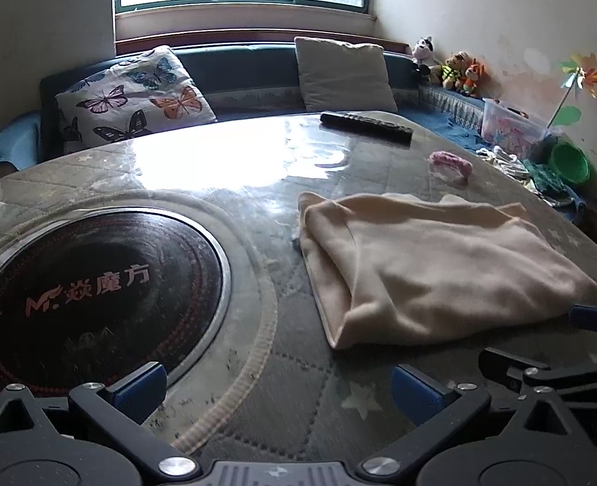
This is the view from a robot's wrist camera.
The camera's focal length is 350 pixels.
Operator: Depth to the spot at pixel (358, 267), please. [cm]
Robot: It's about 23.6 centimeters away.
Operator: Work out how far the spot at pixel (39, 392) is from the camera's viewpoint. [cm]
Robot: 16.3 centimeters.
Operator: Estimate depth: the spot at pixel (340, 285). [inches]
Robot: Maybe 9.7 inches.
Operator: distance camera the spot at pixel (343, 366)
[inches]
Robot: Approximately 8.0 inches.
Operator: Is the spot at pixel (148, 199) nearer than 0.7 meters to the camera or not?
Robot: Yes
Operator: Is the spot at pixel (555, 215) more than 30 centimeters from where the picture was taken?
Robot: Yes
